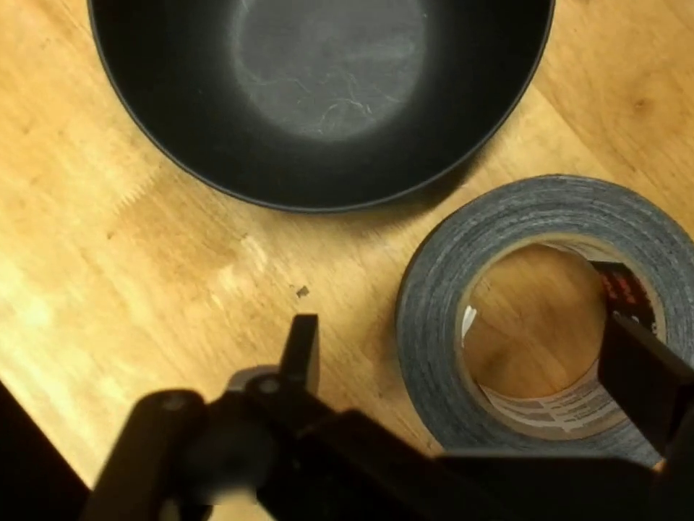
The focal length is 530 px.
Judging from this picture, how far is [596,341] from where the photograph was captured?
0.250m

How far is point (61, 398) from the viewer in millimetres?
277

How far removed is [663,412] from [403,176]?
0.121 m

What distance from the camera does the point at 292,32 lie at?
257 millimetres

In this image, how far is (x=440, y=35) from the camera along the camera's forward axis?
25.0 centimetres

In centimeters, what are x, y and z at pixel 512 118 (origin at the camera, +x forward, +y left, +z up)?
(25.3, -8.0, 6.8)

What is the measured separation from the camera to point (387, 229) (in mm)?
260

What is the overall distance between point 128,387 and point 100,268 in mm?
62

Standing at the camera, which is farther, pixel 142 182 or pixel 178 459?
pixel 142 182

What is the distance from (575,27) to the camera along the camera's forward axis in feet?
0.820

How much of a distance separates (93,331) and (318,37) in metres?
0.185

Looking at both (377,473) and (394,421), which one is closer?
(377,473)

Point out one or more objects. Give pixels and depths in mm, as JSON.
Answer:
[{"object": "bowl", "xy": [325, 170], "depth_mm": 242}, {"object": "tape", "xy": [429, 325], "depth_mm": 208}]

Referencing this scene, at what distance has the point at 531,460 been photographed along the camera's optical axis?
9.5 cm

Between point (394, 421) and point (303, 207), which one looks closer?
point (303, 207)

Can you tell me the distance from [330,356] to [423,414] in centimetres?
6.8

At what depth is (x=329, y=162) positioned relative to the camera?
24.7cm

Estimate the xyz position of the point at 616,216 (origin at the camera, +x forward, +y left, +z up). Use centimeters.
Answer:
(20.4, -10.5, 1.7)
